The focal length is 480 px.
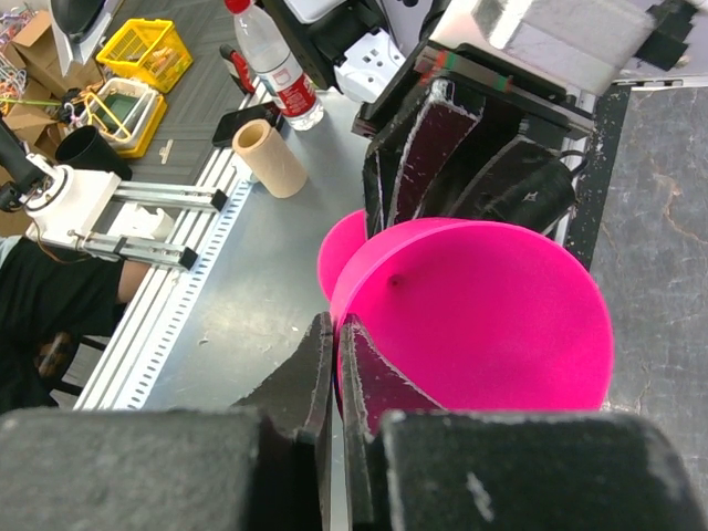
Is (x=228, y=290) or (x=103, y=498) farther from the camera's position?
(x=228, y=290)

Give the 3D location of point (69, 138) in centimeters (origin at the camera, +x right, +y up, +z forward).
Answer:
(-134.9, 60.0, 221.7)

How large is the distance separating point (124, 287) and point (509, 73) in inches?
34.03

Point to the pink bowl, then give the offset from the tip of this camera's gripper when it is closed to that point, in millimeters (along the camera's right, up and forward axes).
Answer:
[496, 321], offset (54, -2, 16)

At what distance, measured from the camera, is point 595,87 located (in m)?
0.153

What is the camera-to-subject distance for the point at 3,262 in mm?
925

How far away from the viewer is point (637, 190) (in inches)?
20.65

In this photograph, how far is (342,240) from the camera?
288 millimetres

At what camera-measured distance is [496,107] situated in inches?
7.60

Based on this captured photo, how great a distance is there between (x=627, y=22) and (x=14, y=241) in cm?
115.2

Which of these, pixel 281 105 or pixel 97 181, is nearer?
pixel 281 105

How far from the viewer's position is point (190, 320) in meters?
0.673

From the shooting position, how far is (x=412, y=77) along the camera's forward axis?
8.55 inches

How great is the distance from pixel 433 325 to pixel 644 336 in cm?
37.7

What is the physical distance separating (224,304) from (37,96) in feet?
8.947

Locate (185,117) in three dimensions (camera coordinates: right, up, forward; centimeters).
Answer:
(-85.9, 75.1, 240.7)

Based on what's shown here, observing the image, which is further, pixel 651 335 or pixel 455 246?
pixel 651 335

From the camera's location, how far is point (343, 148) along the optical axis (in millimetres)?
723
